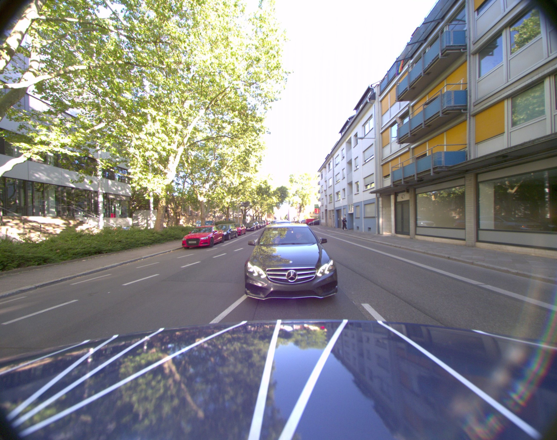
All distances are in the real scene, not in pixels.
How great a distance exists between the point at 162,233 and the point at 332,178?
2743 centimetres

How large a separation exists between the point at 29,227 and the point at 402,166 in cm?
2524

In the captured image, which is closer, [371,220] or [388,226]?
[388,226]

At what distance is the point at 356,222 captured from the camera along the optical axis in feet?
75.3

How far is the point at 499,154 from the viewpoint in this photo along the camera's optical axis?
6906mm

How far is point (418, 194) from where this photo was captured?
41.1 feet

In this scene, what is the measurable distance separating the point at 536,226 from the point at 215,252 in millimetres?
20509

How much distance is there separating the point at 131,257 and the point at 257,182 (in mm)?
30281

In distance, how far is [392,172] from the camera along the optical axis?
12.7 metres

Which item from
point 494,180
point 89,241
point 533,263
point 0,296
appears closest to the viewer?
point 0,296

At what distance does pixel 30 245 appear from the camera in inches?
322

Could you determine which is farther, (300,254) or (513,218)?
(513,218)

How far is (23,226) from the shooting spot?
12.4m

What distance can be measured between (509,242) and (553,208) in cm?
1359

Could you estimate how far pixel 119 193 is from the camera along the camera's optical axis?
25823 millimetres

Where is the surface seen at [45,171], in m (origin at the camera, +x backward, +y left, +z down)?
(-17.87, 21.36, -4.63)

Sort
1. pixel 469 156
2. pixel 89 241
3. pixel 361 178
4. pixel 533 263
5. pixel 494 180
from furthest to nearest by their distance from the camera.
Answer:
pixel 361 178 > pixel 89 241 > pixel 469 156 > pixel 494 180 > pixel 533 263

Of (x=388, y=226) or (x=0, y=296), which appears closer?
(x=0, y=296)

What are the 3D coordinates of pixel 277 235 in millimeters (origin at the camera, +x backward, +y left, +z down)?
(-5364, 68, 364)

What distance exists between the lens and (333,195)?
32.9m

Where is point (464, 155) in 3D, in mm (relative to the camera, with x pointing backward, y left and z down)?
(-9019, -8533, -3071)

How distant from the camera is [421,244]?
36.9ft

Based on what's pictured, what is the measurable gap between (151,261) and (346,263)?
8907 mm
